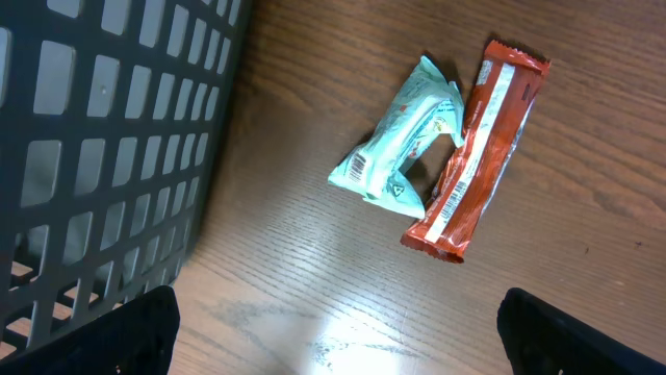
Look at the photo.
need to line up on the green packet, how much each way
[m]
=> 0.063 meters to the right and 0.014 meters up to line up with the green packet.
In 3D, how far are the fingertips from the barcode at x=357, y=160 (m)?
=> About 0.176 meters straight-line.
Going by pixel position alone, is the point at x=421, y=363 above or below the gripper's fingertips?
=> The point at x=421, y=363 appears below the gripper's fingertips in the picture.
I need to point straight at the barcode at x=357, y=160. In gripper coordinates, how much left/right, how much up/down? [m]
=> The in-plane displacement from the gripper axis to the barcode at x=357, y=160 amounts to 0.017 meters to the right and 0.024 meters down.
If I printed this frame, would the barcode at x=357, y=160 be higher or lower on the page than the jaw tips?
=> The barcode at x=357, y=160 is higher in the frame.
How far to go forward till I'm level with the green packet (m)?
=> About 0.167 meters along the axis.
